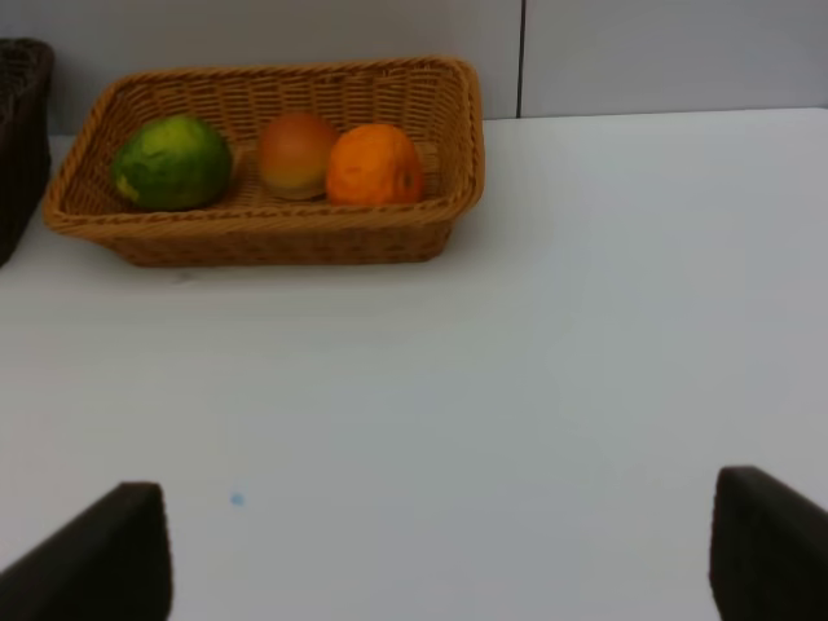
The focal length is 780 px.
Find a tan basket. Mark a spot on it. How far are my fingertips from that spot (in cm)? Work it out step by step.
Where the fingertips would meet: pixel (441, 516), depth ≈ 12.0 cm
Tan basket: pixel (258, 239), depth ≈ 54.2 cm
Forward = object depth - fingertip depth = 54.2 - 12.0 = 42.2 cm
Right of the fingertips ≈ -11.1 cm
Down from the fingertips ≈ -8.4 cm
Distance = sqrt(forward^2 + right^2 + down^2) = sqrt(42.2^2 + (-11.1)^2 + (-8.4)^2) = 44.4 cm
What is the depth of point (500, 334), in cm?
52.1
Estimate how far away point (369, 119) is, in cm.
66.7
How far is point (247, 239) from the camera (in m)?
0.54
